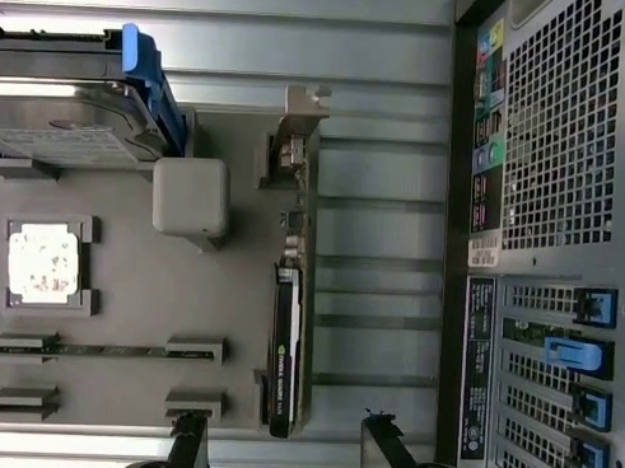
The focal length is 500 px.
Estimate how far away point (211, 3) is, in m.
0.331
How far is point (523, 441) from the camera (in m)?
0.286
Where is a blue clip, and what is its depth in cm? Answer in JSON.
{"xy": [561, 351], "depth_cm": 21.1}
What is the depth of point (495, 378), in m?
0.319
